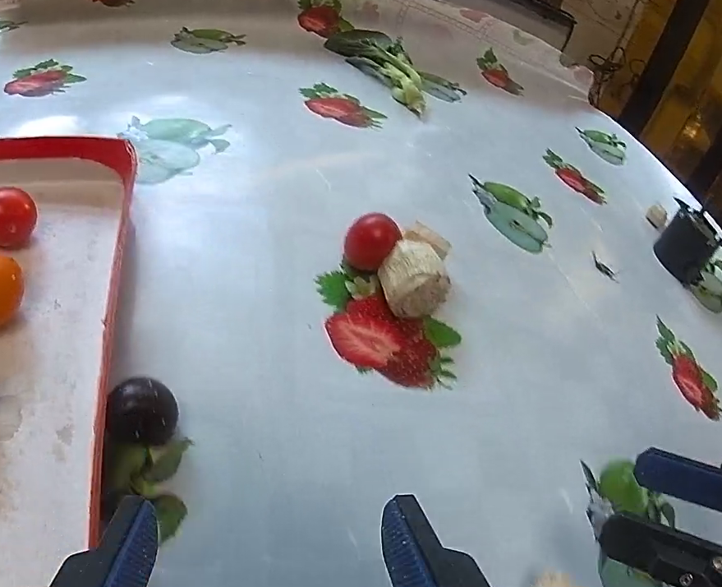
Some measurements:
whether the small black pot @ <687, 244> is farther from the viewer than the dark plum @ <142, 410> Yes.
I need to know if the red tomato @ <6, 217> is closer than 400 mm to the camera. Yes.
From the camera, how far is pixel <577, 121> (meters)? 0.689 m.
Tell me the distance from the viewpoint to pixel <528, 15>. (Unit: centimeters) 128.2 cm.
